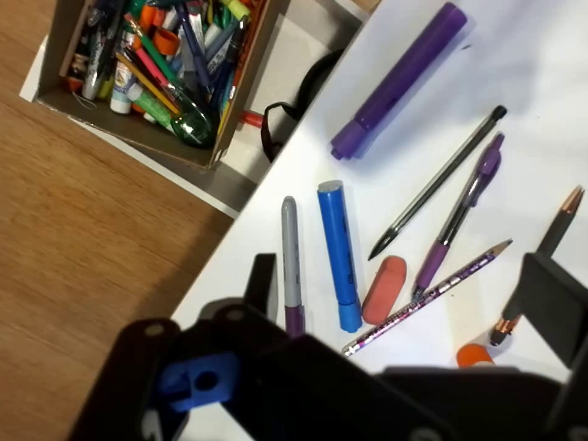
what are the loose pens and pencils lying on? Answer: a white tabletop
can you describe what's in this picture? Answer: a black gripper is over a white table with markers, pens, a pencil and an eraser on it, and there's an open box full of writing supplies in a drawer beside it.
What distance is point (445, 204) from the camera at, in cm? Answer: 34.0cm
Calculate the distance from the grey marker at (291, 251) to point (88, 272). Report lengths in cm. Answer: 101.0cm
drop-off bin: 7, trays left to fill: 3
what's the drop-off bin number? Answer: the drop-off bin is number 7.
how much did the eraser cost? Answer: i can't tell what it cost from a photo.
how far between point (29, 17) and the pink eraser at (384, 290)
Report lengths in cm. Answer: 104.0cm
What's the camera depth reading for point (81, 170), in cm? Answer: 111.0cm
